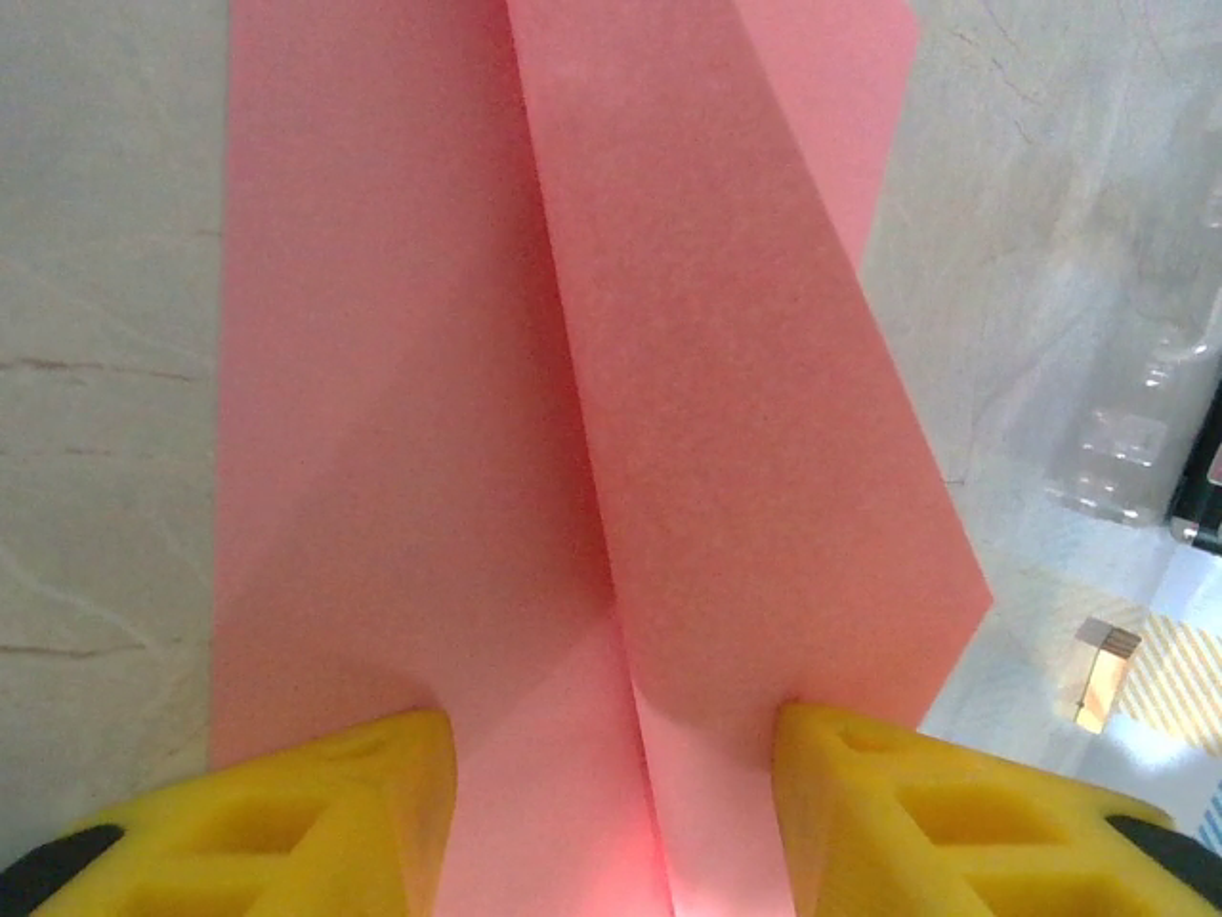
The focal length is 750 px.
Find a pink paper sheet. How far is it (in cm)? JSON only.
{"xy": [413, 553], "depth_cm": 8.1}
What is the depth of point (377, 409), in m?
0.073
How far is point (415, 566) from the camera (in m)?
0.082
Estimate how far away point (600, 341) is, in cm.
8.0
